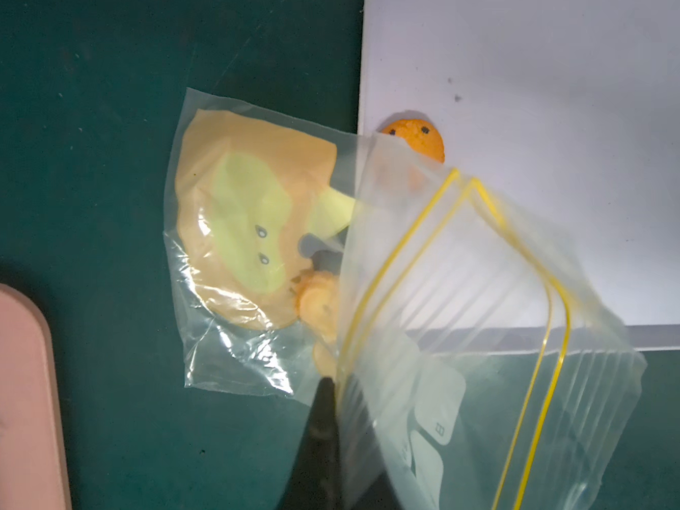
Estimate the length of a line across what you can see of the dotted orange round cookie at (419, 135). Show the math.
Actual span ≈ 3.2 cm
Edges: (393, 122), (443, 147)
Span in pixels = √((443 − 393)² + (147 − 122)²) = 56 px
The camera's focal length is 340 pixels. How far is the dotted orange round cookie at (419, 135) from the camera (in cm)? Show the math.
Distance = focal length × actual span ÷ span in pixels = 340 × 3.2 ÷ 56 = 19.4 cm
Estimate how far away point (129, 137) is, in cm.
18.7
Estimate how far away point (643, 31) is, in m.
0.20
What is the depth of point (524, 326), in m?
0.23
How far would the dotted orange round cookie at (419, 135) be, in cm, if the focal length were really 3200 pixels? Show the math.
Distance = focal length × actual span ÷ span in pixels = 3200 × 3.2 ÷ 56 = 182.9 cm
